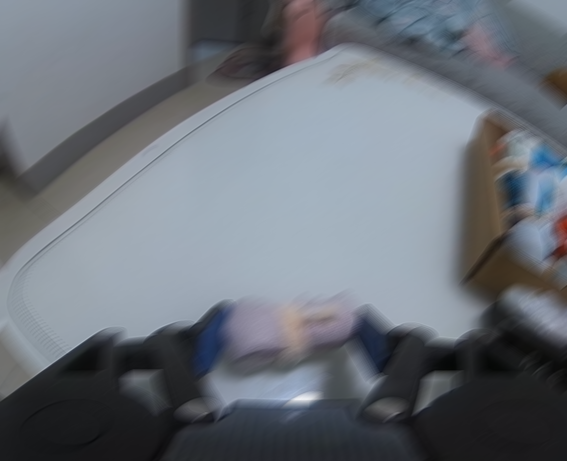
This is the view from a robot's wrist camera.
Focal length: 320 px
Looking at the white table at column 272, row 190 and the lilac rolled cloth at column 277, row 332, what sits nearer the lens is the lilac rolled cloth.
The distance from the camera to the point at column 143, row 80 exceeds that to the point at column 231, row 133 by 75.5 centimetres.
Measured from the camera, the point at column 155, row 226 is 20.1 centimetres away.
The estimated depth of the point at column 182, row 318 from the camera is 16.4 centimetres.
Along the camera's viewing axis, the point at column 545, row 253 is 15.9 centimetres out.
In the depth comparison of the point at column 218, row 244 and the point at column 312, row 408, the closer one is the point at column 312, row 408.
